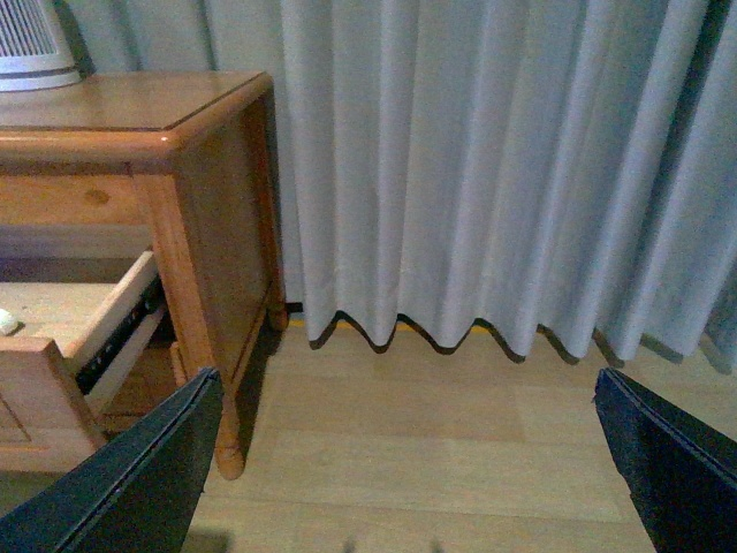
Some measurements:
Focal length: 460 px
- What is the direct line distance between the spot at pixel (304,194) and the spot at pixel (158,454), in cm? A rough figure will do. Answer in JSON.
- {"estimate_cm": 71}
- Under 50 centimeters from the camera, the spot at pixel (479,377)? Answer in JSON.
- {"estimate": false}
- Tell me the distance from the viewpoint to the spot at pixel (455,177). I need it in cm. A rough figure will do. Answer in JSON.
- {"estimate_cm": 76}
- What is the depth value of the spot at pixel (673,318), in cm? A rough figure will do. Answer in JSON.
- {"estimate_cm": 85}
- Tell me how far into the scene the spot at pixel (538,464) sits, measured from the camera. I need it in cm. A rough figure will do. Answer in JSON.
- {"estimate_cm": 71}
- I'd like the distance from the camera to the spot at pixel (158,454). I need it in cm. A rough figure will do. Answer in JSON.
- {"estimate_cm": 8}
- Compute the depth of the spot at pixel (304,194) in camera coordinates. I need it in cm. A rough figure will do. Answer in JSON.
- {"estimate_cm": 76}
